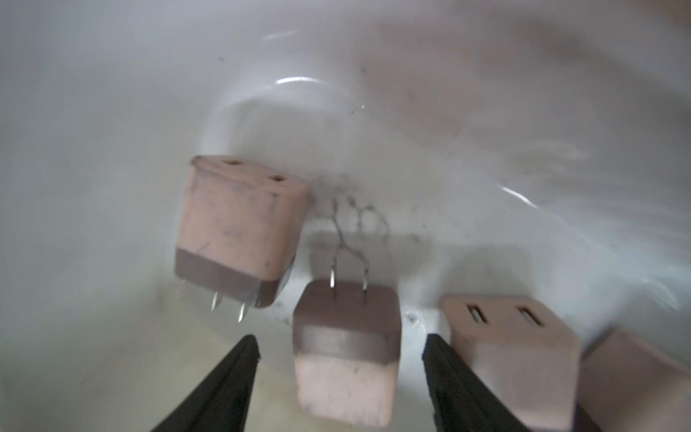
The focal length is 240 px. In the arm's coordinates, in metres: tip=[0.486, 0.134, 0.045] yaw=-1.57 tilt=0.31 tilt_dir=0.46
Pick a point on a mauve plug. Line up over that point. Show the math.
Mauve plug: pixel (344, 355)
Spot straight below the gripper: (343, 353)
Error right in the image ≈ 0.001 m
Error up in the image ≈ 0.005 m
Image right, in the arm's axes = (cos(yaw), sin(yaw)) = (cos(-1.57), sin(-1.57)) = (0.001, -1.000)
Image up, in the arm's axes = (-sin(yaw), cos(yaw)) = (1.000, 0.001)
Move = error right * image right + error up * image up = 0.001 * (0.001, -1.000) + 0.005 * (1.000, 0.001) = (0.005, -0.001) m
Target = tip + move = (0.486, 0.134) + (0.005, -0.001) = (0.491, 0.133) m
Distance to move = sqrt(0.005^2 + (-0.001)^2) = 0.005 m
Already lined up (within 0.02 m)? 0.005 < 0.02, so yes
